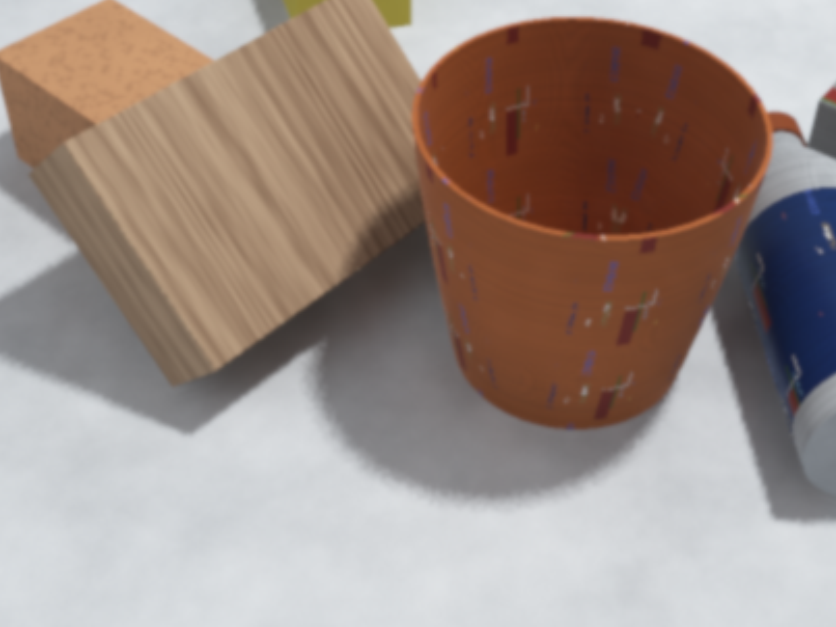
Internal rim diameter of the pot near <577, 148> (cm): 13 cm
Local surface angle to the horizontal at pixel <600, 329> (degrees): 82 degrees
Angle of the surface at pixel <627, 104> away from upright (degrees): 8 degrees
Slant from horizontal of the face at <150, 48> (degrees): 0 degrees
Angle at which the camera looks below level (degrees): 46 degrees
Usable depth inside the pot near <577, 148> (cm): 12 cm
